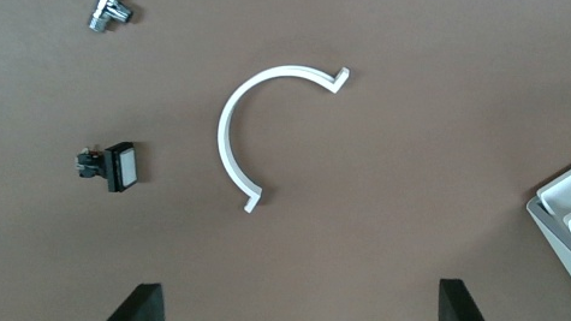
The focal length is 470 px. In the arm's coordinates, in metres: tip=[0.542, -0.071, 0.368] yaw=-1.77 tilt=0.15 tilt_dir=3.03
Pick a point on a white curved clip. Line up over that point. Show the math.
White curved clip: pixel (320, 78)
Going straight down, the gripper lands at: (318, 91)
Offset right in the picture ~ 0.002 m
Offset up in the picture ~ 0.017 m
Picture right, in the arm's axes = (cos(yaw), sin(yaw)) = (cos(-1.77), sin(-1.77)) = (-0.198, -0.980)
Picture up, in the arm's axes = (-sin(yaw), cos(yaw)) = (0.980, -0.198)
Move = offset right * picture right + offset up * picture up = 0.002 * (-0.198, -0.980) + 0.017 * (0.980, -0.198) = (0.016, -0.005) m
New position = tip + move = (0.542, -0.071) + (0.016, -0.005) = (0.558, -0.076) m
Length of the move = sqrt(0.016**2 + (-0.005)**2) = 0.017 m
Already lined up (within 0.02 m)? 0.017 < 0.02, so yes
